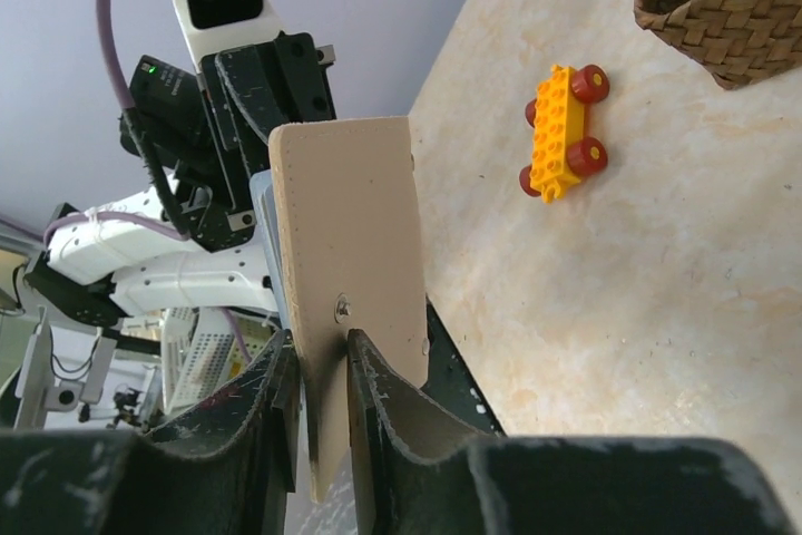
[request] Compute the distance along the gripper's forward axis from the finger tips to the basket at (x=742, y=36). No need to be exact.
[reply] 16 centimetres
[request] does the gripper need to shift left to line up with the basket at (x=742, y=36)
[reply] No
